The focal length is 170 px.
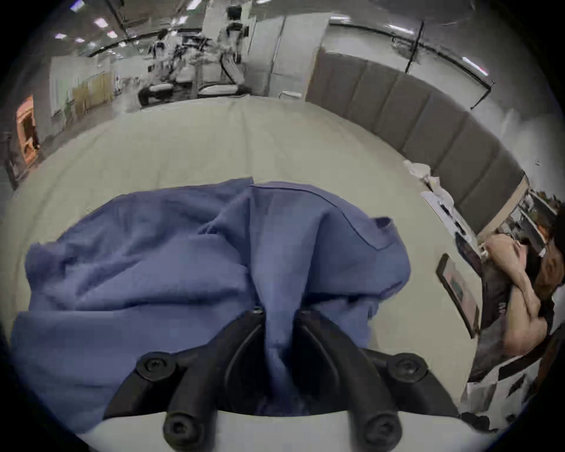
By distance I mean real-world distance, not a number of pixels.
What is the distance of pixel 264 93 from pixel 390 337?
11.536 ft

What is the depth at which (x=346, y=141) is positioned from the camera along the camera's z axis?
0.419m

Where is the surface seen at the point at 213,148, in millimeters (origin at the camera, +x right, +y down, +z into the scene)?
(-115, -131, 243)

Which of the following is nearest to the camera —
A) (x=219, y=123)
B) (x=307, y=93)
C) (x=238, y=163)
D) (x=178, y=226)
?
(x=178, y=226)

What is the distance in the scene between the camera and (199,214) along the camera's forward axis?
129mm

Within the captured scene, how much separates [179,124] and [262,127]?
8.05 inches

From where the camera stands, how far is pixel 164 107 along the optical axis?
1.333 feet

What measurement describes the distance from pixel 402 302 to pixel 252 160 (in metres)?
0.276

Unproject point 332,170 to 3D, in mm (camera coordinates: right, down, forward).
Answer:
(89, -99, 276)

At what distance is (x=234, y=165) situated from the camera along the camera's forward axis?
0.727 feet

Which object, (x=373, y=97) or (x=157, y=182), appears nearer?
(x=157, y=182)

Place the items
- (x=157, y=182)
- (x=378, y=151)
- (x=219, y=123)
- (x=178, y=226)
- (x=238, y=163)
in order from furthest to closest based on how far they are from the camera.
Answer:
(x=378, y=151), (x=219, y=123), (x=238, y=163), (x=157, y=182), (x=178, y=226)

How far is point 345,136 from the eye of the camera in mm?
450

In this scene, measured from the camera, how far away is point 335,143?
380 mm

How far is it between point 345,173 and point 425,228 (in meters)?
0.195

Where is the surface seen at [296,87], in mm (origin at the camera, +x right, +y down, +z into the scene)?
(206, -2098, 1950)

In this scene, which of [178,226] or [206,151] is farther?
[206,151]

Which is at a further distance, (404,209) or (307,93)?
(307,93)

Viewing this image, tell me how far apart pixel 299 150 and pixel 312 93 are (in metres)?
0.784

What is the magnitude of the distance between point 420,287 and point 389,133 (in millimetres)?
662

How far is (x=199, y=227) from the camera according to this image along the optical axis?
0.414 feet

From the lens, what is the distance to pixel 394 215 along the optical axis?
9.41 inches

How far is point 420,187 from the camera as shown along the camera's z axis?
378 millimetres
